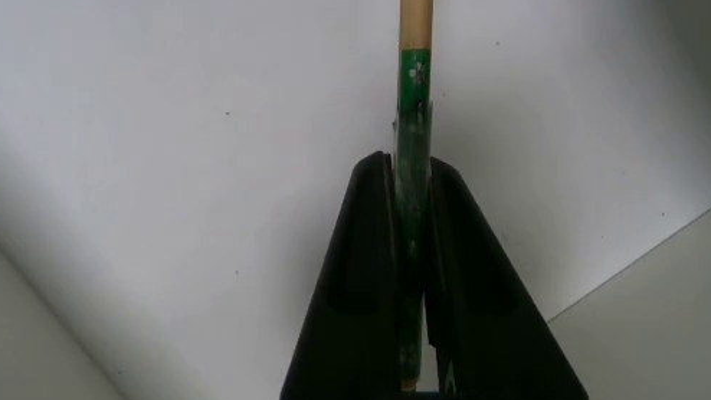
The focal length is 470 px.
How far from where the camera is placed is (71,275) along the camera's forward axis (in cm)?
19.2

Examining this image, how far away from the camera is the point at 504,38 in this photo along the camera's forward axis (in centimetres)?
19.0

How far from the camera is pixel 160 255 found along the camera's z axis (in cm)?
19.3

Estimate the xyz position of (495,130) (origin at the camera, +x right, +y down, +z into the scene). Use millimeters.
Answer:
(58, -29, 195)

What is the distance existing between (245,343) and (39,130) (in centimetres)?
11.6

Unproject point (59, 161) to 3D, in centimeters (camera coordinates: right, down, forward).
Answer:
(-11.5, -1.5, 18.5)

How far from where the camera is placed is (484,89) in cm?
19.2

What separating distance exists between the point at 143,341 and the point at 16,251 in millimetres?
60

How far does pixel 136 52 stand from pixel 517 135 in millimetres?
156

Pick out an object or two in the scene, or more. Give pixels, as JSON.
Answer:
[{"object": "green band", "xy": [415, 78]}]

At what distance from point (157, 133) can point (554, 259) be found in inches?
6.80

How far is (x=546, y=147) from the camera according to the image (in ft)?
0.646

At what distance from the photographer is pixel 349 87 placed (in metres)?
0.188

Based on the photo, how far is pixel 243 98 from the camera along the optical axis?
18.6cm

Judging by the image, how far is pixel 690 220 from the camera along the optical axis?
20.4cm
